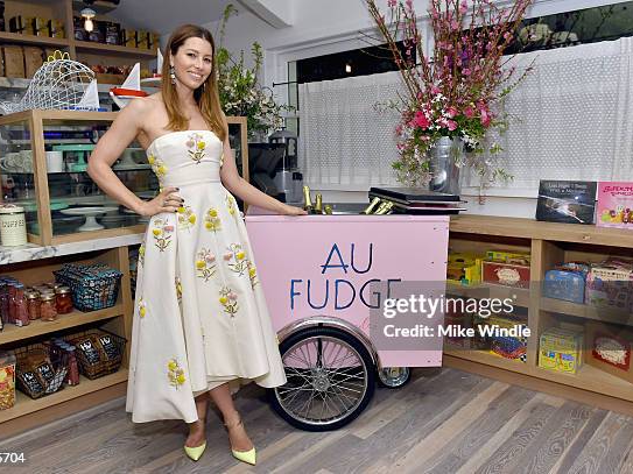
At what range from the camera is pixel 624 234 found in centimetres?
224

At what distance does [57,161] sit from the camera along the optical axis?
2302 millimetres

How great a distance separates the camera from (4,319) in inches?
90.0

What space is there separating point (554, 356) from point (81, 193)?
84.9 inches

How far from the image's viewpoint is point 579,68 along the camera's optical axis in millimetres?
2562

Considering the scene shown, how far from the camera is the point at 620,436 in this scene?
216 centimetres

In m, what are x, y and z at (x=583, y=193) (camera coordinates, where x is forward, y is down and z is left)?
(2.52, -0.19, -1.16)

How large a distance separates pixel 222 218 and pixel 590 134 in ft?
5.67

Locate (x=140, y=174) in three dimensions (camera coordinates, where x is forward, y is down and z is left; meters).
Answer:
(2.64, -0.29, 0.82)

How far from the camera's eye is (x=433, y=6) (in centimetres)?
270

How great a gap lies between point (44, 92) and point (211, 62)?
0.90 m

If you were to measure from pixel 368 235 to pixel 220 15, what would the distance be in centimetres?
250

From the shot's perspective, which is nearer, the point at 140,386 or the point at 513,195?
the point at 140,386

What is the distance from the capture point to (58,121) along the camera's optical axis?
7.46ft

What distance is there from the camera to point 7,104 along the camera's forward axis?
2461 millimetres

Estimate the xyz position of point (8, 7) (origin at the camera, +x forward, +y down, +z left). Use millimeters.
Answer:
(3948, -1595, 2138)

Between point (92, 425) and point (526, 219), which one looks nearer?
point (92, 425)

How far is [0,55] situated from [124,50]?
88cm

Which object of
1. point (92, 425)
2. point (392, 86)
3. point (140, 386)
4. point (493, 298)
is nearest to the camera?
point (140, 386)

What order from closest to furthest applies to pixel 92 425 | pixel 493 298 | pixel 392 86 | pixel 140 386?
pixel 140 386
pixel 92 425
pixel 493 298
pixel 392 86

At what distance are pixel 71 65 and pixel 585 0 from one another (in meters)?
2.32

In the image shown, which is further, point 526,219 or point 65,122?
point 526,219

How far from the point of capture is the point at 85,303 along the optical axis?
7.94ft
